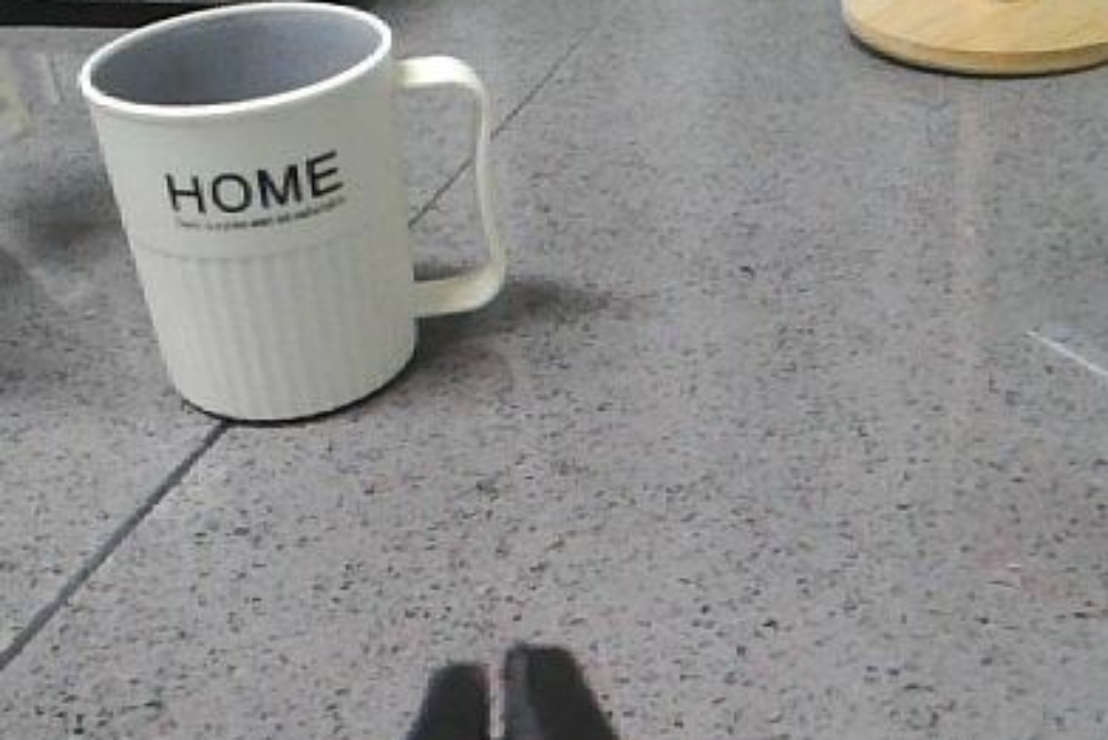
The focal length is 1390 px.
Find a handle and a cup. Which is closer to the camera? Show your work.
Handle: pixel (463, 290), depth ≈ 42.0 cm
Cup: pixel (245, 117), depth ≈ 34.0 cm
Compare the depths: 34.0 < 42.0
Answer: cup
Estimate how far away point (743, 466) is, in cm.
35.8
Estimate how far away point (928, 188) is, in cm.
48.1
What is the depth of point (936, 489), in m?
0.343
